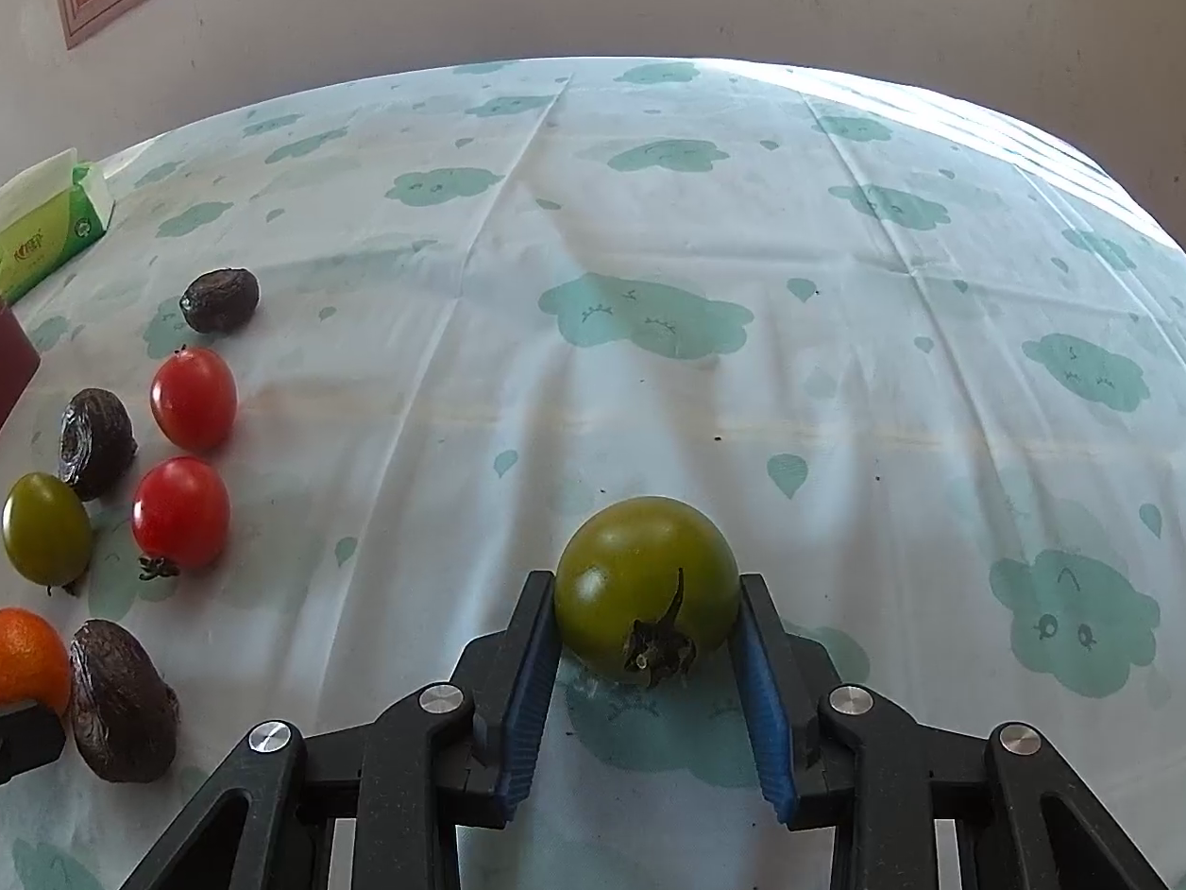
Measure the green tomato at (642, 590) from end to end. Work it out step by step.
Physical size ~ 3.5 cm
Edge pixels: (570, 648), (719, 530)
Size in the image = sqrt((719 - 570)**2 + (648 - 530)**2) = 190 px
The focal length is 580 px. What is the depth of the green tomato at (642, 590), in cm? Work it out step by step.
Distance from the camera = focal length * physical size / size in the image = 580 * 3.5 / 190 = 10.7 cm
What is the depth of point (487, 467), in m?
0.15
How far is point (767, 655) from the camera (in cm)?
9.0
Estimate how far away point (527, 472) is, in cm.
15.2
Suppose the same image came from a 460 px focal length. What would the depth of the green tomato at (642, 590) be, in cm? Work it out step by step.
Distance from the camera = focal length * physical size / size in the image = 460 * 3.5 / 190 = 8.5 cm
